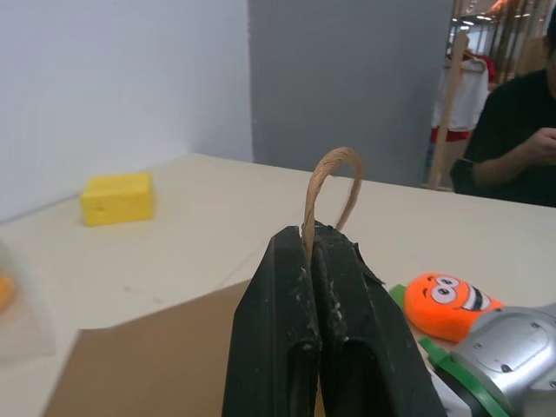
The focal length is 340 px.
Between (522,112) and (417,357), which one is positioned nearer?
(417,357)

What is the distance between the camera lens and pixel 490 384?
0.188m

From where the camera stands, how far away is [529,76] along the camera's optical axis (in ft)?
2.825

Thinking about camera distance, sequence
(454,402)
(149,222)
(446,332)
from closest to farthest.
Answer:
(454,402) < (446,332) < (149,222)

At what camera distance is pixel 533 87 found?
84.7 centimetres

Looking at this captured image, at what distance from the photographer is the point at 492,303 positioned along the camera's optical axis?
318mm

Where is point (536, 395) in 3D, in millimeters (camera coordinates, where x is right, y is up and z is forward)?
(141, -102, 185)

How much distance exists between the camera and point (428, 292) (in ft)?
1.095

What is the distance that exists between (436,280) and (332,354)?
324mm

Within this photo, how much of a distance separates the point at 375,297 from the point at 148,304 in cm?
35.1

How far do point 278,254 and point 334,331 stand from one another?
0.072 ft

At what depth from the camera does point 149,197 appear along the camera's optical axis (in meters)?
0.558

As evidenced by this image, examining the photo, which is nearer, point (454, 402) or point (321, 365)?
point (321, 365)

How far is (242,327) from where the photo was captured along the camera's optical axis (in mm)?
62

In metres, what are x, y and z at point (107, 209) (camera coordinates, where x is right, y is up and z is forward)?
(-0.275, -0.001, 0.548)

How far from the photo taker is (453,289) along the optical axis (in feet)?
1.077

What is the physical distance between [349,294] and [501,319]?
0.214m

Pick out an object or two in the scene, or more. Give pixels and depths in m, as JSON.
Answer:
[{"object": "person", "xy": [512, 148], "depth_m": 0.867}]
